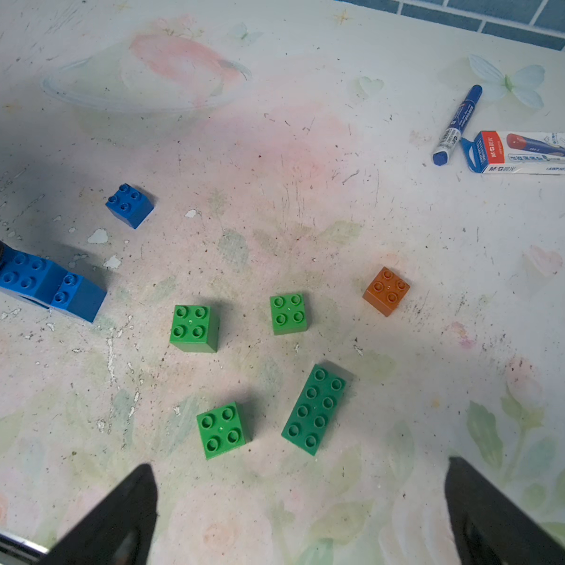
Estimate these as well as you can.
(1) Would the right arm have the shorter reach to the pen box at (555, 153), if arms stood at the photo's left and right edges?
Solution: yes
(2) Suppose the orange brick at (387, 290) gets bumped leftward in the photo. Does that move it toward the centre?
Solution: yes
(3) Should the operator aim the camera further right or left to push the orange brick at (387, 290) out of the frame sooner?
Solution: left
